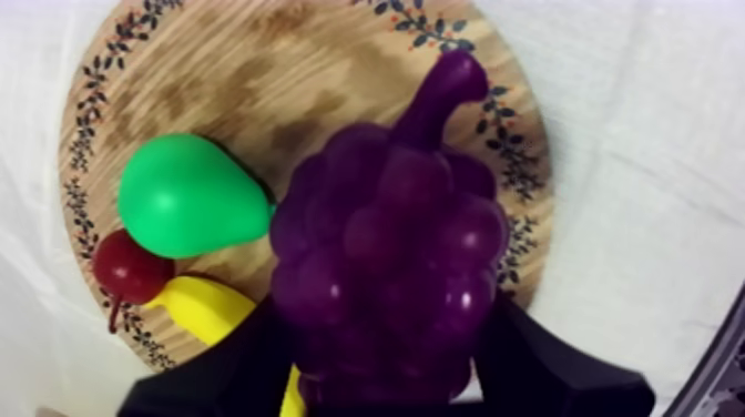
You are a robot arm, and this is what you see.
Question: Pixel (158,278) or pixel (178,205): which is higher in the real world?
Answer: pixel (178,205)

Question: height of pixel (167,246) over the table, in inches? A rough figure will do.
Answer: 2 inches

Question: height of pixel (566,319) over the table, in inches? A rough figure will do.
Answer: 0 inches

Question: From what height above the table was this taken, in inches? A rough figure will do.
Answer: 9 inches

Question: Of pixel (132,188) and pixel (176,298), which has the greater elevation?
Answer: pixel (132,188)

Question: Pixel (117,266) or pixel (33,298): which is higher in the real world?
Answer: pixel (117,266)

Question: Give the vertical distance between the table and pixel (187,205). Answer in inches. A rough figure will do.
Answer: 2 inches

